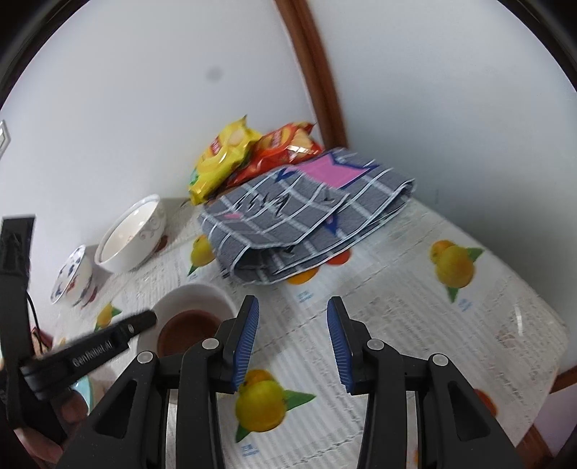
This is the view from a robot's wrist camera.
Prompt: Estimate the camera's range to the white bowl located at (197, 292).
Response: About 204 millimetres.

